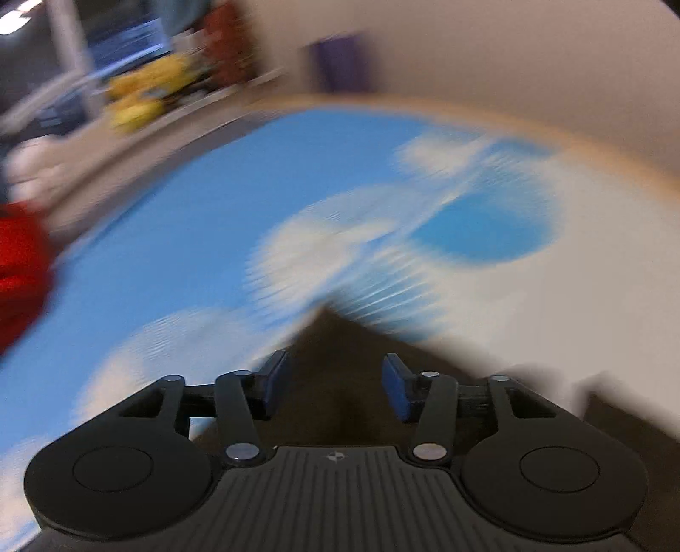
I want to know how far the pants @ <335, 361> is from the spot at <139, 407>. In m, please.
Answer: 0.218 m
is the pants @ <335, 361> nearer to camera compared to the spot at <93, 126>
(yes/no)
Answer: yes
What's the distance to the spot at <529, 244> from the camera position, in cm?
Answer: 32.4 cm
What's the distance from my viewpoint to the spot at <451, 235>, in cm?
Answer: 36.2 cm
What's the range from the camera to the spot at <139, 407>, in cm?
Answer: 7.1 cm
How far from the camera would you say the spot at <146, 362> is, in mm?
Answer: 324 mm
